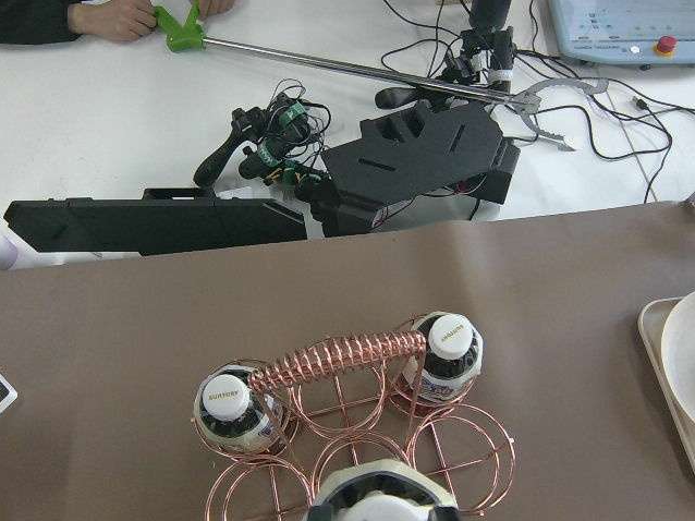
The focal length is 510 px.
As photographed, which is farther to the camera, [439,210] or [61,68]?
[61,68]

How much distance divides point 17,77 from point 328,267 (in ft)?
2.537

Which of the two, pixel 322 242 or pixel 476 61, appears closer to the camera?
pixel 322 242

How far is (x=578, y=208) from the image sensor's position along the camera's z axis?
789mm

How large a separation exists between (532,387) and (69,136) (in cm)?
84.8

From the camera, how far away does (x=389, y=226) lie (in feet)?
2.531

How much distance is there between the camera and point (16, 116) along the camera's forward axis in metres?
0.917

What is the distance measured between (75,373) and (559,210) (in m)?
0.706

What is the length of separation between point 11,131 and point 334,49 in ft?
1.987

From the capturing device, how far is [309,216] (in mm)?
759

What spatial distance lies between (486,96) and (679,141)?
33.6 centimetres

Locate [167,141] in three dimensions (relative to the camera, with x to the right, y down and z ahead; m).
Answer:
(-0.312, -0.207, 0.879)

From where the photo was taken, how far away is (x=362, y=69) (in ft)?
2.940

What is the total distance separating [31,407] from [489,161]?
24.66 inches

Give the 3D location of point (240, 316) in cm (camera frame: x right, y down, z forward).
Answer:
(-12.9, 6.8, 60.9)

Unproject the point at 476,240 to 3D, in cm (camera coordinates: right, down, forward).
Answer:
(16.5, -2.6, 64.8)

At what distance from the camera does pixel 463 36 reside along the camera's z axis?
882 millimetres

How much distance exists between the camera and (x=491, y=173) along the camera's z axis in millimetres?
713

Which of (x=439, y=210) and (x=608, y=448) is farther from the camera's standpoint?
(x=439, y=210)

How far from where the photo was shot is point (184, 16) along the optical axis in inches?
39.96

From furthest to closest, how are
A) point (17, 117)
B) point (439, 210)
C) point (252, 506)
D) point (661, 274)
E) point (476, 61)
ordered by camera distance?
1. point (17, 117)
2. point (476, 61)
3. point (439, 210)
4. point (661, 274)
5. point (252, 506)

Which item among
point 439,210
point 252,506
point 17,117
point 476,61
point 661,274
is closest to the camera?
point 252,506

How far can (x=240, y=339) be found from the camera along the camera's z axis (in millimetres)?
596
